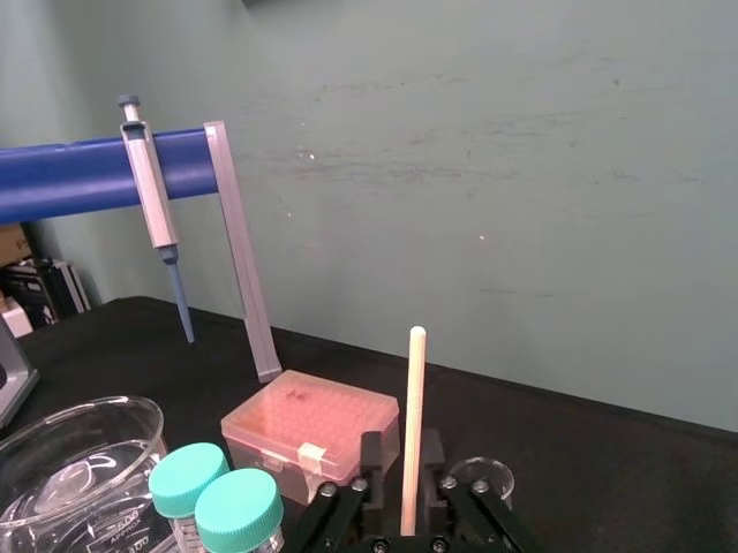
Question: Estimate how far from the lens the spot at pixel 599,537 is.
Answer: The estimated depth of the spot at pixel 599,537 from the camera is 29.0 cm.

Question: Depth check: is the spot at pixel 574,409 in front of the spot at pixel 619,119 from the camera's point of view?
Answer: yes

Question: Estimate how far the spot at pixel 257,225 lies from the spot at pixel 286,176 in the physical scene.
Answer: The Euclidean distance from the spot at pixel 286,176 to the spot at pixel 257,225 measures 15.0 cm.

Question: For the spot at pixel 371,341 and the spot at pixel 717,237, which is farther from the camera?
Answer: Ranking the spot at pixel 371,341 and the spot at pixel 717,237 by depth, the farther comes out as the spot at pixel 371,341.

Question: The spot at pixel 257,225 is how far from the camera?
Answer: From the look of it, the spot at pixel 257,225 is 98.2 cm from the camera.

